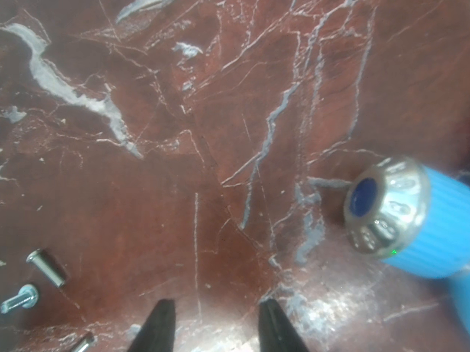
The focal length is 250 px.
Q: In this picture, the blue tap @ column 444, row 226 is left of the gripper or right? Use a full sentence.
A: Relative to the end effector, the blue tap @ column 444, row 226 falls on the right.
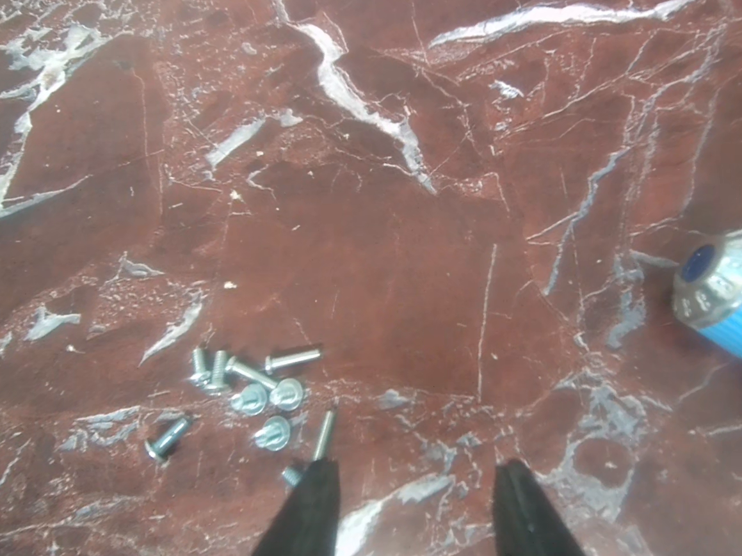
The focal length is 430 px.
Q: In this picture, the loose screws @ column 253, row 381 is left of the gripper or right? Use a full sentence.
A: Relative to the end effector, the loose screws @ column 253, row 381 falls on the left.
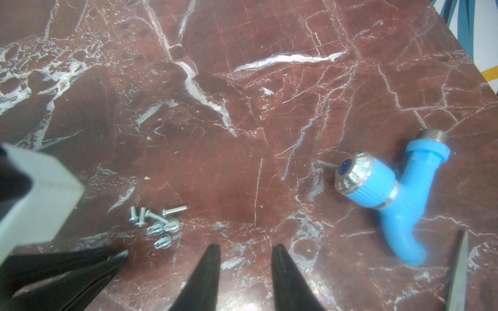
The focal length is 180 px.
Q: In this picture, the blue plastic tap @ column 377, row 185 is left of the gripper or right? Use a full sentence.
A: Relative to the end effector, the blue plastic tap @ column 377, row 185 falls on the right.
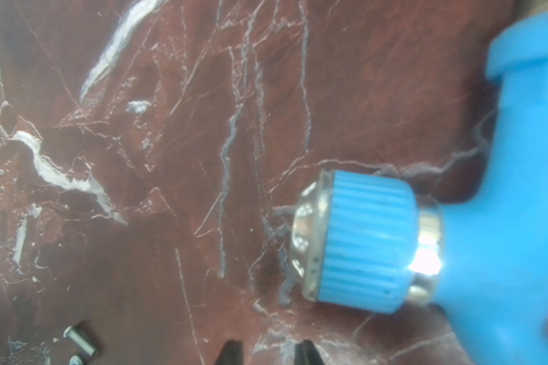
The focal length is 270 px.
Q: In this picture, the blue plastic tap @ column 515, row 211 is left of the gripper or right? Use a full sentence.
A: Relative to the end effector, the blue plastic tap @ column 515, row 211 falls on the right.
